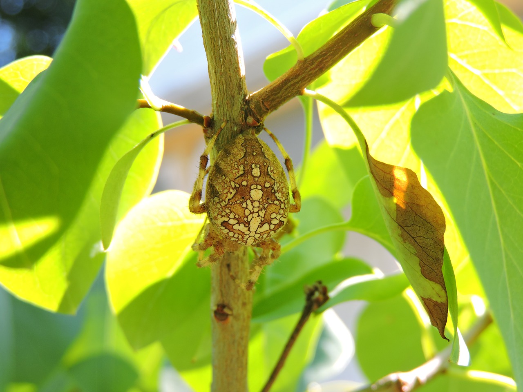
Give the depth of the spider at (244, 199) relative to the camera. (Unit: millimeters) 102 mm
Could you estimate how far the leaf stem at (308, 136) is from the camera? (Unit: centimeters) 13.0 cm
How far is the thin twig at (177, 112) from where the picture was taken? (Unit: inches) 3.8 in
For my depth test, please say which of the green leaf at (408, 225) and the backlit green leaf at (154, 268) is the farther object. the backlit green leaf
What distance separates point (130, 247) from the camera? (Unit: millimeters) 122 mm
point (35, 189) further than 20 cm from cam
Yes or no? no
